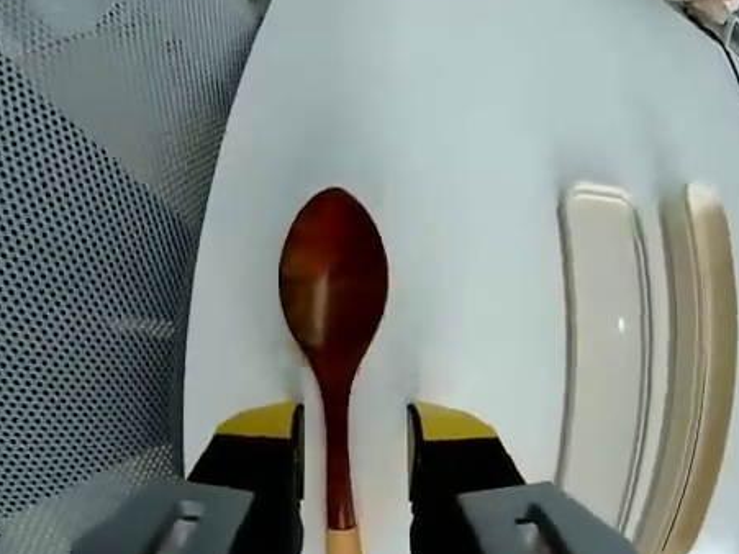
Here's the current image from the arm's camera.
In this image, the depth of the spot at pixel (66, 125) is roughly 8.4 centimetres.
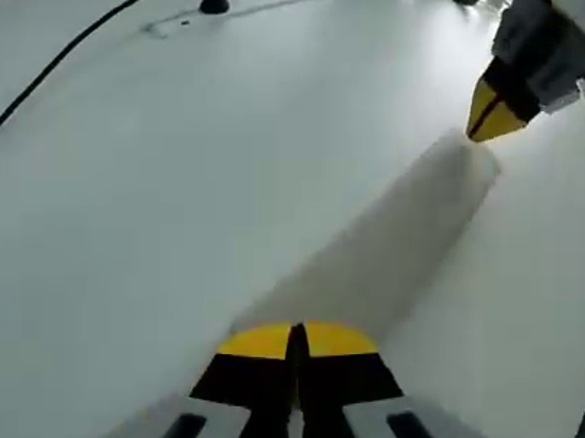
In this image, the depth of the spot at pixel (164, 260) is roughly 16.4 centimetres.
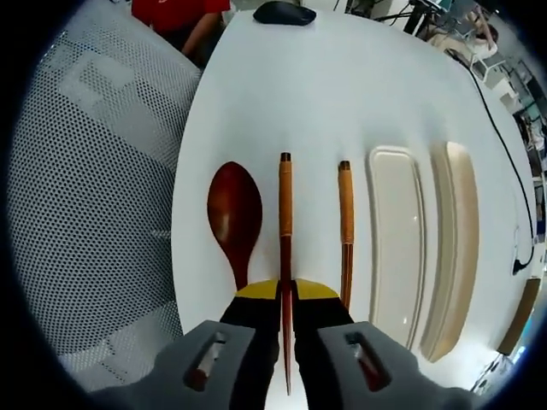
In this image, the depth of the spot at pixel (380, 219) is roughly 12.8 centimetres.
